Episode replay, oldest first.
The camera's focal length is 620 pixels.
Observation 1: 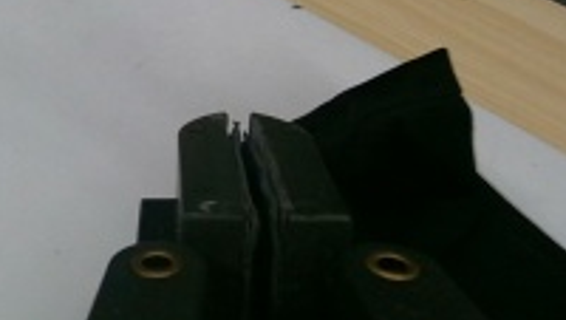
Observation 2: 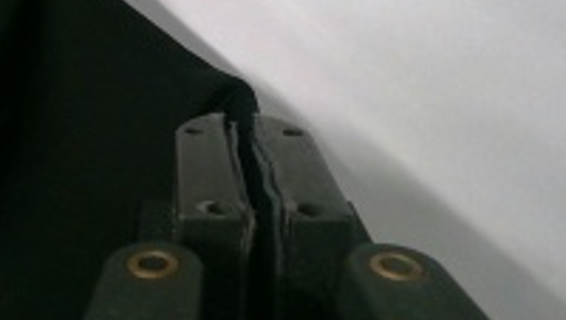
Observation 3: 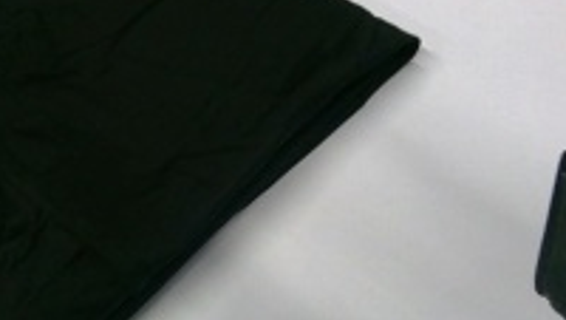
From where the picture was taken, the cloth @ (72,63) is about 0.227 m away.
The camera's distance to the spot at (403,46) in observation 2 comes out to 0.125 m.
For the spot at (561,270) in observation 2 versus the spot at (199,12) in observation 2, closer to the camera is the spot at (561,270) in observation 2.
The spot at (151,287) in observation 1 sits 0.065 m from the camera.
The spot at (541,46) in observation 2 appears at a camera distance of 0.120 m.
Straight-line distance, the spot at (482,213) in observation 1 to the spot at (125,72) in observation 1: 0.122 m.
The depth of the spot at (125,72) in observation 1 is 0.209 m.
